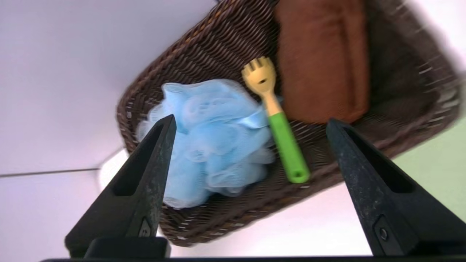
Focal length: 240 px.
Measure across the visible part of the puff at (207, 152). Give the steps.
Real span ≈ 11.8 cm
Endpoints: (190, 84), (218, 193)
Span in pixels = √((218 - 190)² + (193 - 84)²) = 113 px
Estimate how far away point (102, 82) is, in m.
0.278
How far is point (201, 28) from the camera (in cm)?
23.9
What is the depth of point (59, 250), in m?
0.361
